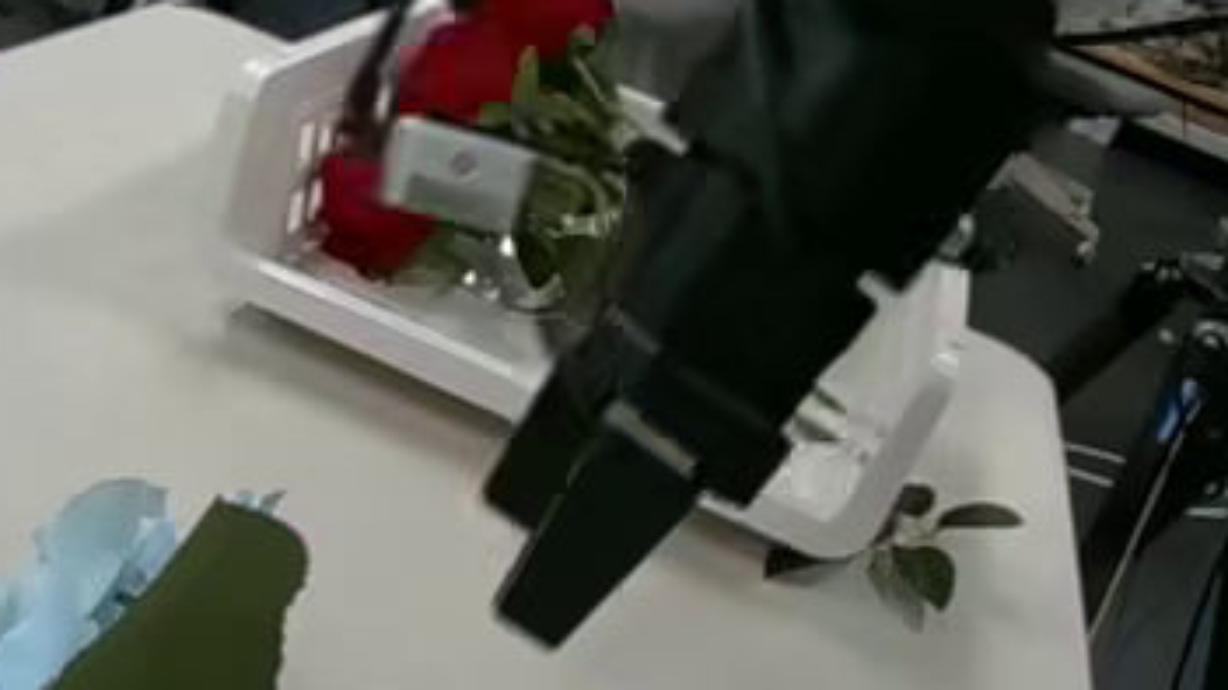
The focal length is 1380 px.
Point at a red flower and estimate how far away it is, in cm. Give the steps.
Pixel: (355, 215)
Opposite edges: (318, 173), (405, 260)
Size in the image = sqrt((405 - 318)**2 + (260 - 173)**2) = 123 px
Real size ~ 6.5 cm
Distance from the camera = focal length * real size / size in the image = 1380 * 6.5 / 123 = 72.9 cm
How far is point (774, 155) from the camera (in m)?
0.335
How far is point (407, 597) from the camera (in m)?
0.554
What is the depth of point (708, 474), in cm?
35.3
